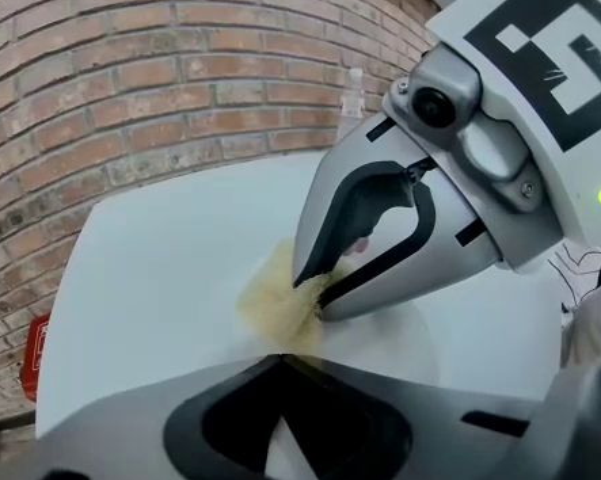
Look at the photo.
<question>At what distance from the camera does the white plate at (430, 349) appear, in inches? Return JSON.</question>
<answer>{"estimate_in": 4.7}</answer>
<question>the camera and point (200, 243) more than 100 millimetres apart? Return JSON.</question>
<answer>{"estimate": true}</answer>
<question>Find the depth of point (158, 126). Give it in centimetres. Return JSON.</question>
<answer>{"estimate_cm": 32.2}</answer>
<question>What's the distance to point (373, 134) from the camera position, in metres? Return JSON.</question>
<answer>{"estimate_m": 0.101}</answer>
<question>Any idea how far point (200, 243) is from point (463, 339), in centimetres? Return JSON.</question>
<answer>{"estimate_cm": 25.2}</answer>
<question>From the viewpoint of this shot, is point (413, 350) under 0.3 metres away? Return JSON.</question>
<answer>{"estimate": true}</answer>
